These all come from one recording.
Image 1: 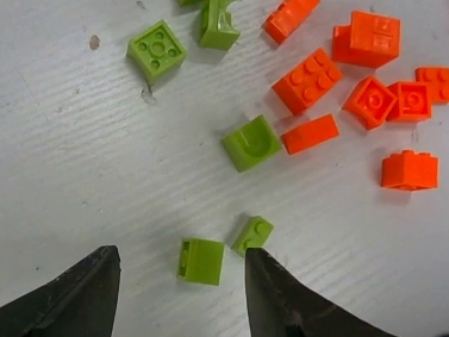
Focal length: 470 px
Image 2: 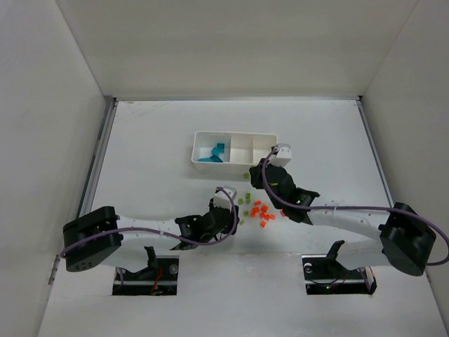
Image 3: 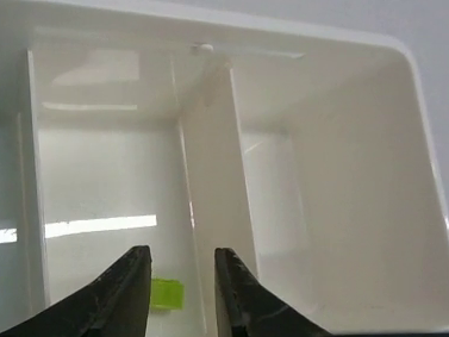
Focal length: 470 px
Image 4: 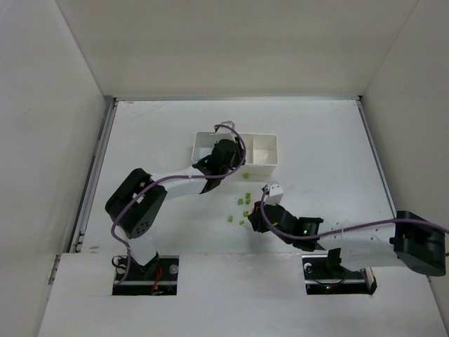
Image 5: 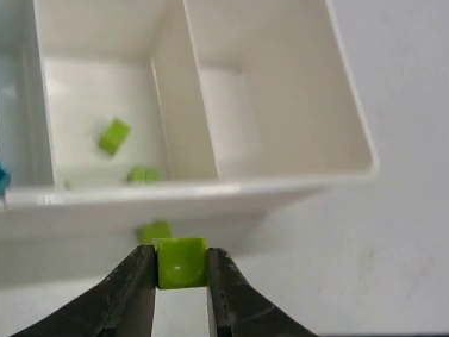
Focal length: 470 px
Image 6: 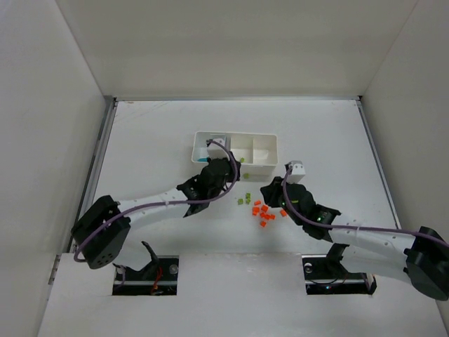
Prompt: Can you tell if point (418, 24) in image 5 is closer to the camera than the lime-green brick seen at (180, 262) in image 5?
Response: No.

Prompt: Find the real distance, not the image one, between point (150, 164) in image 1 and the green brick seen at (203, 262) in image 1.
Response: 4 cm.

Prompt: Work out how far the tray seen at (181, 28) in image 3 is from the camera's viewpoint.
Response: 19 cm.

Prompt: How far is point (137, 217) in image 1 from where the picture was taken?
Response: 18 cm.

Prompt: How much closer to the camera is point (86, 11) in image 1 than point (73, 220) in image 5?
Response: 5 cm.

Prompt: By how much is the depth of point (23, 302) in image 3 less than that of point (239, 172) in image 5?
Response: 13 cm.

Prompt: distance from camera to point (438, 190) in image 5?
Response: 43 cm.

